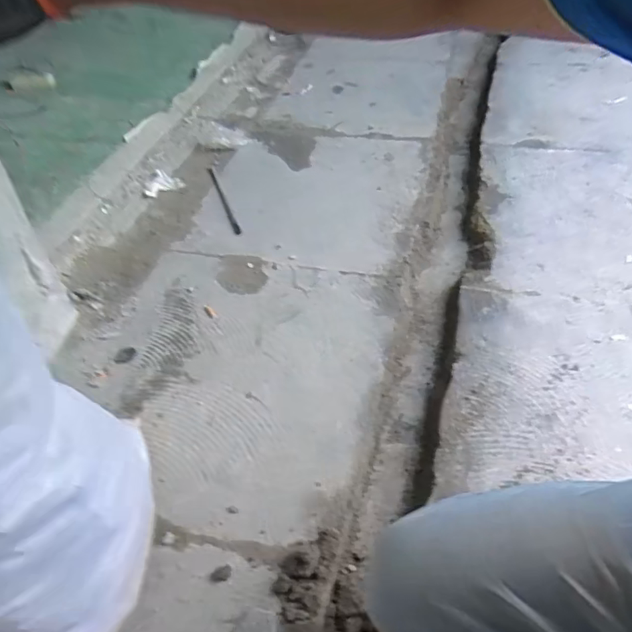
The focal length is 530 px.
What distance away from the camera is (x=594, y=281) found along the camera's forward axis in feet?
3.488

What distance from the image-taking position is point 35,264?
2.940 ft

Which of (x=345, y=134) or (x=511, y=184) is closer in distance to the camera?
(x=511, y=184)

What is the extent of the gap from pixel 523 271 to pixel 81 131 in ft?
4.146

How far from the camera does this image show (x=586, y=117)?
148.1 centimetres

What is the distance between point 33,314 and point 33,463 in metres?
0.493

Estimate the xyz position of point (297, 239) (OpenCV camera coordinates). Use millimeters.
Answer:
(-43, -172, 1204)

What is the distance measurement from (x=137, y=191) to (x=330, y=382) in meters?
0.799

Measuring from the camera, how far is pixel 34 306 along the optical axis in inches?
35.86

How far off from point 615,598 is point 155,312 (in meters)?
0.904

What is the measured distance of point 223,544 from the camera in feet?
2.438

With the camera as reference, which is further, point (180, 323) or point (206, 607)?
point (180, 323)

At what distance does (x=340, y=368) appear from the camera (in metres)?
0.954

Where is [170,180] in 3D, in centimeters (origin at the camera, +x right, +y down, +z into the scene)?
(-38.1, -35.3, 138.9)

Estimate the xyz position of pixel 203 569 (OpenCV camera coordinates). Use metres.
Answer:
(-0.153, 0.345, 0.721)

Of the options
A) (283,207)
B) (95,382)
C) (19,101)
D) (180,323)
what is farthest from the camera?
(19,101)

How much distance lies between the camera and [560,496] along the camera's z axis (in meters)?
0.463

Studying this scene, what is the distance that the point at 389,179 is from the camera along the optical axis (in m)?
1.388

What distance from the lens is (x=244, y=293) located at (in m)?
1.107

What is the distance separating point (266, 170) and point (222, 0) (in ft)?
3.811

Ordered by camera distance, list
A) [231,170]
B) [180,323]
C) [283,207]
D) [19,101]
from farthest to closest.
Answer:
[19,101] > [231,170] > [283,207] > [180,323]

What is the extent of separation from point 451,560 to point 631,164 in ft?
4.172
